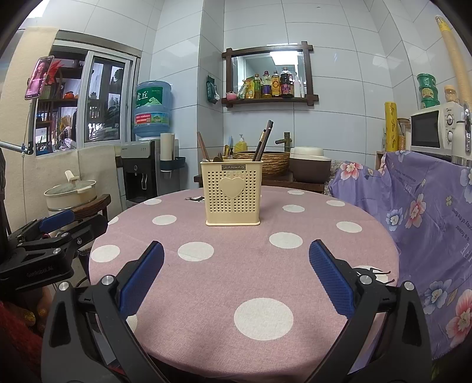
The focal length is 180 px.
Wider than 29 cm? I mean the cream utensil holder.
no
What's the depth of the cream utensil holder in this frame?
40.7 cm
